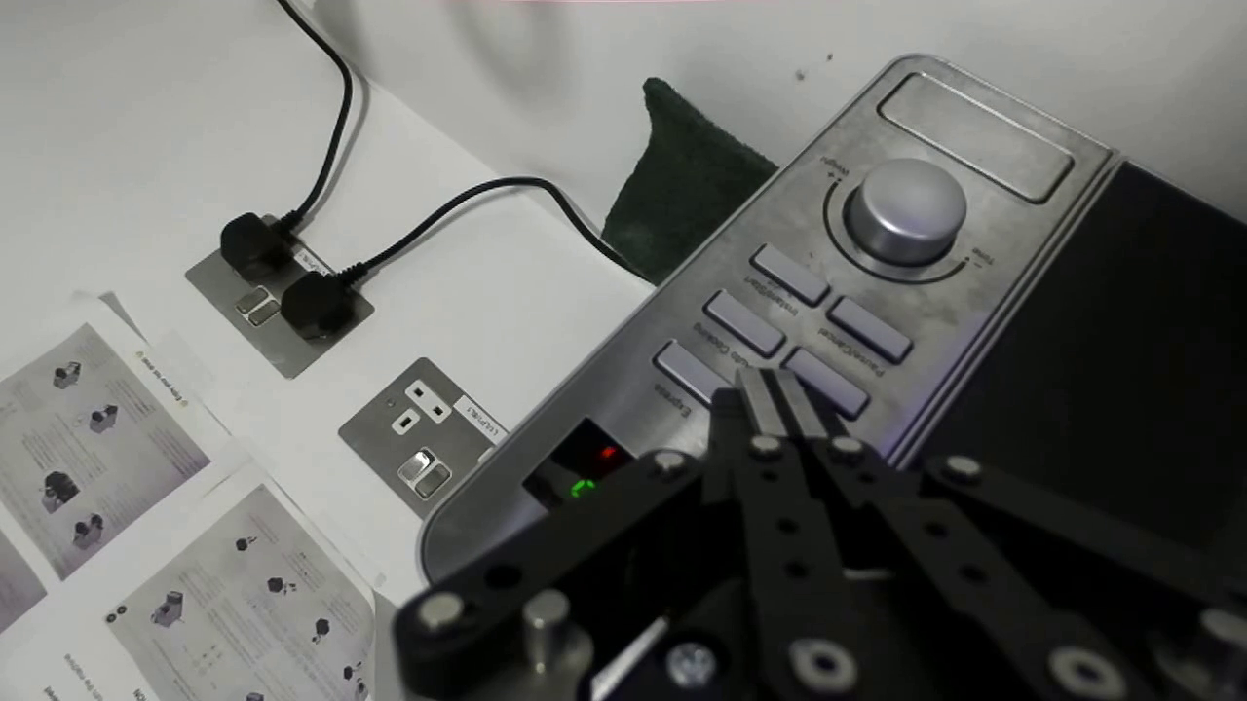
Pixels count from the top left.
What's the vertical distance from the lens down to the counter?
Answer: 245 millimetres.
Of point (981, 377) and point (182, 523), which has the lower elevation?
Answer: Point (981, 377).
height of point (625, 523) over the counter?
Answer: 224 millimetres.
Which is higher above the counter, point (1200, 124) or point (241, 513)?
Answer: Point (241, 513).
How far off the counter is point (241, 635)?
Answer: 371 millimetres.
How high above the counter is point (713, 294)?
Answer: 146 millimetres.
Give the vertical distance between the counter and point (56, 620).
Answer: 449 millimetres.
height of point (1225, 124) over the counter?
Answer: 0 millimetres.
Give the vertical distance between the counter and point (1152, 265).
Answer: 51 millimetres.
